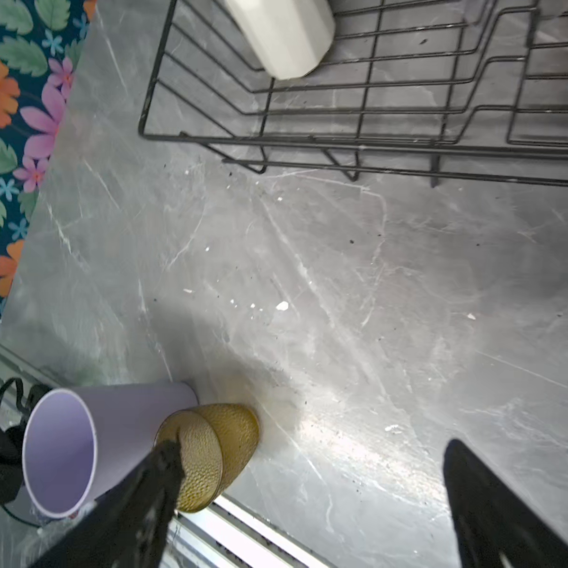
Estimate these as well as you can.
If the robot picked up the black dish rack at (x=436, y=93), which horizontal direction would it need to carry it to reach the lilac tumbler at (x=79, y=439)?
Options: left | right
left
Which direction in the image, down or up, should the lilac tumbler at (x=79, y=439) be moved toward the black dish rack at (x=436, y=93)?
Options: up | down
up
